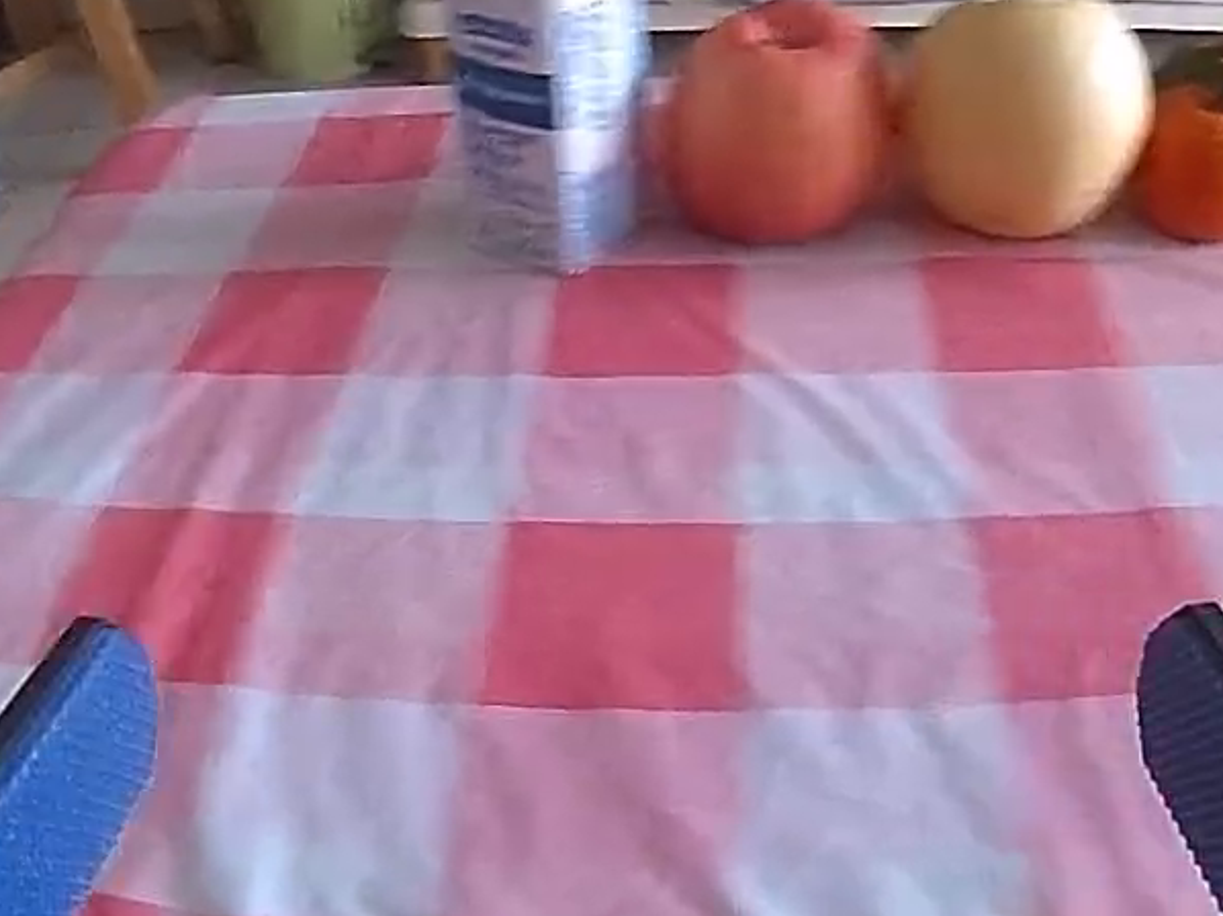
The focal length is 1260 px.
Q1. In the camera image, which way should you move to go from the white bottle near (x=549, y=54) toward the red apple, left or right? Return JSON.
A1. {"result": "right"}

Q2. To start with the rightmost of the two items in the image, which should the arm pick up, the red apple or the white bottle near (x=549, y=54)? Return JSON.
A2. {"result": "the red apple"}

